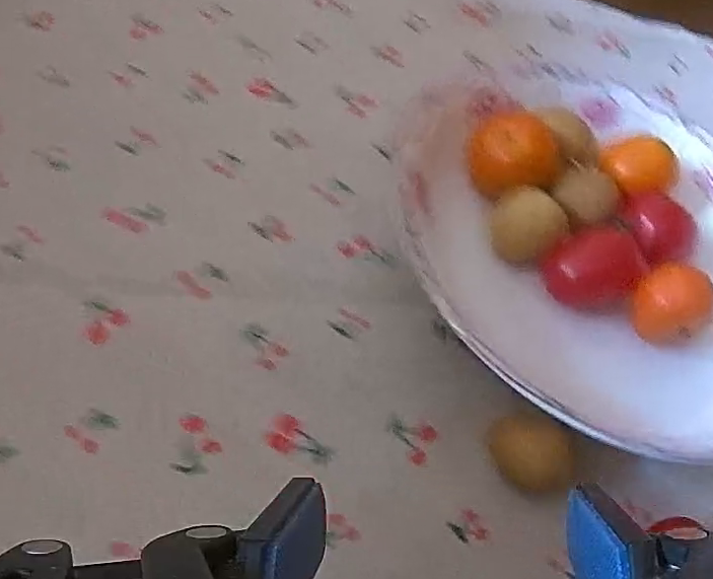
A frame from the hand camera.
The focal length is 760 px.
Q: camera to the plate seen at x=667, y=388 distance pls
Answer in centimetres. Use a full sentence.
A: The plate seen at x=667, y=388 has a depth from the camera of 25.4cm.
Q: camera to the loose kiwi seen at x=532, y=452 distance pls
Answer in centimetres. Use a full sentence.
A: The loose kiwi seen at x=532, y=452 has a depth from the camera of 21.3cm.
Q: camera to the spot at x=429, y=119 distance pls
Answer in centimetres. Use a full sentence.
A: The spot at x=429, y=119 has a depth from the camera of 27.1cm.
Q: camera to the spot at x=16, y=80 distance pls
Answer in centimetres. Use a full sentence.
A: The spot at x=16, y=80 has a depth from the camera of 27.2cm.
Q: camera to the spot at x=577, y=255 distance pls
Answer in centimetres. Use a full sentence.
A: The spot at x=577, y=255 has a depth from the camera of 25.3cm.
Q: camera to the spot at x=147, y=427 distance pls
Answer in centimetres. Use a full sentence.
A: The spot at x=147, y=427 has a depth from the camera of 20.8cm.
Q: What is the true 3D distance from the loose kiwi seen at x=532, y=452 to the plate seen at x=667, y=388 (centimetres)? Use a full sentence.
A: The distance separating the loose kiwi seen at x=532, y=452 and the plate seen at x=667, y=388 is roughly 7.4cm.
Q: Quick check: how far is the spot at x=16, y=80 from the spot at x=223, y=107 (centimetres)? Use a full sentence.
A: Measured point to point, the spot at x=16, y=80 and the spot at x=223, y=107 are 8.6cm apart.
